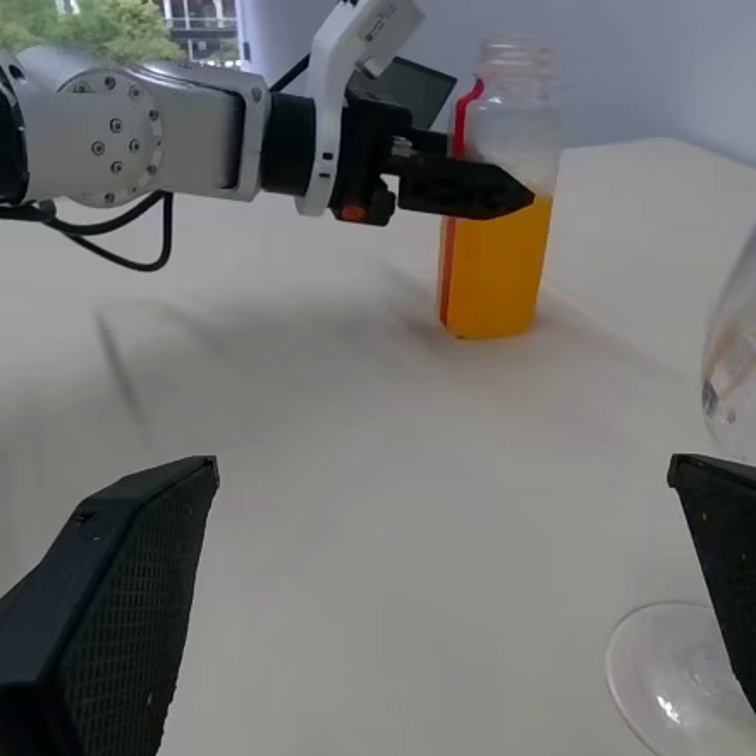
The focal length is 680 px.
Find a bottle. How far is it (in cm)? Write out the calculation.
Pixel: (506, 124)
Endpoints: (488, 338), (514, 40)
Apparent span = sqrt((514 - 488)**2 + (338 - 40)**2) = 299 px
True span ~ 16.4 cm
Depth = focal length * true span / apparent span = 680 * 16.4 / 299 = 37.3 cm
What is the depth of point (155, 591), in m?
0.078
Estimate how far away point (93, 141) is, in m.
0.298
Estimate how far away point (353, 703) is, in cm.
22.0
